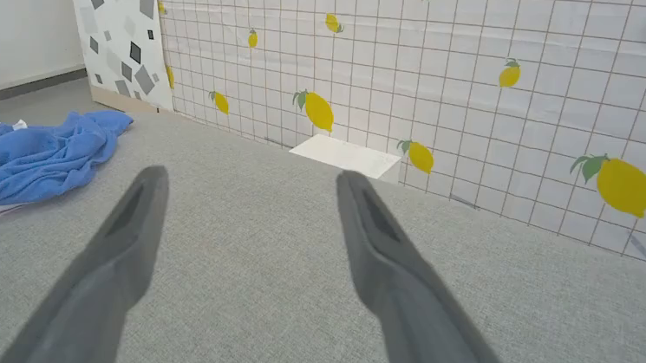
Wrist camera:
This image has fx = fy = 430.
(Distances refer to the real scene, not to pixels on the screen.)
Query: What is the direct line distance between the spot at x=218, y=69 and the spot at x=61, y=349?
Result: about 47.0 inches
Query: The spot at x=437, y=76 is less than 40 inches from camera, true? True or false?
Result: true
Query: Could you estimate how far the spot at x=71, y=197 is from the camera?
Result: about 14.9 inches
